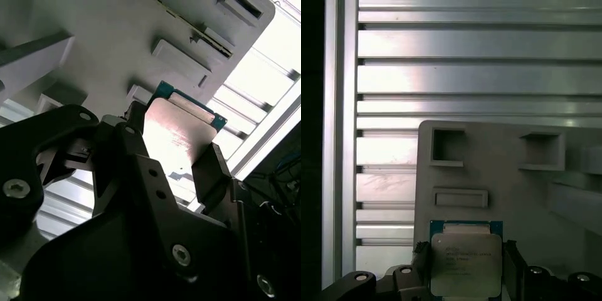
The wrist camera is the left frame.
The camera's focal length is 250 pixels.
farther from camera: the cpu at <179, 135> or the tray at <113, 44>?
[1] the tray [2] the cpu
1
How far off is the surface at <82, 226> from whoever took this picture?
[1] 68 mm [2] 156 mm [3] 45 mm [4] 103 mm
1
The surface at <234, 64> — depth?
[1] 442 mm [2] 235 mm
2
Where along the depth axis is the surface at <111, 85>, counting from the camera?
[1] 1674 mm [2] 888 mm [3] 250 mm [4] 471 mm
3
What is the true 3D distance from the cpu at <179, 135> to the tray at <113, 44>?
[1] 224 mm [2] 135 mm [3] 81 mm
2
